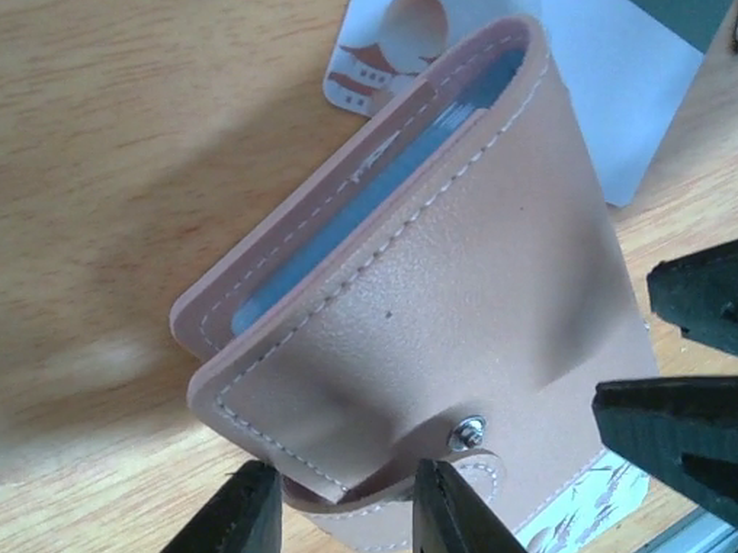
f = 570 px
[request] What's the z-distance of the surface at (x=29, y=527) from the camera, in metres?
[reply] Around 0.094 m
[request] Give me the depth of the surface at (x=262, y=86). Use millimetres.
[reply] Around 82 mm
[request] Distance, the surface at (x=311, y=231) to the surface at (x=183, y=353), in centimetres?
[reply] Around 3.1 cm
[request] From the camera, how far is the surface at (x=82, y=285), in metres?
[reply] Around 0.081 m
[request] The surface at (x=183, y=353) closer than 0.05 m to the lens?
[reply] Nope
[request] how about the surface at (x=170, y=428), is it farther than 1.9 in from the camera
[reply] Yep
